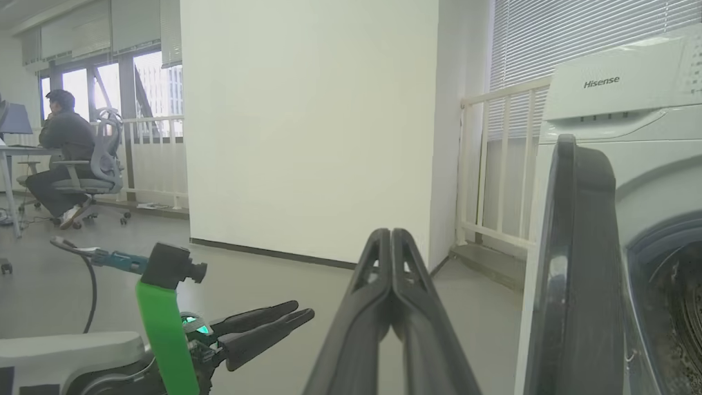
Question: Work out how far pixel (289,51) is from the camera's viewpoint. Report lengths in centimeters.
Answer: ~182.4 cm.

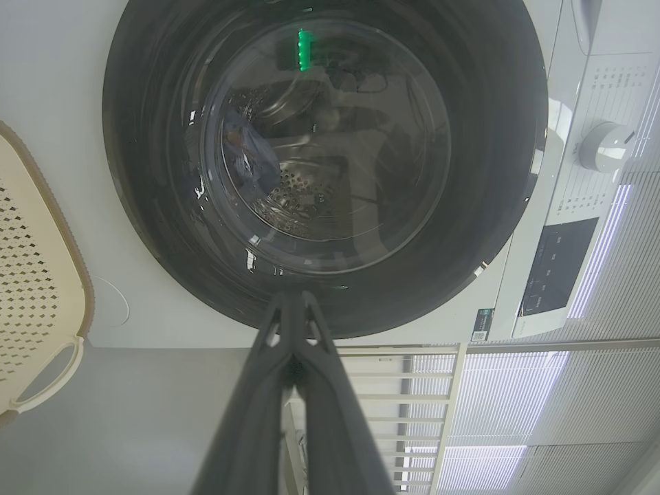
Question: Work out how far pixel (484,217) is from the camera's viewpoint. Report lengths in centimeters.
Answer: ~41.1 cm.

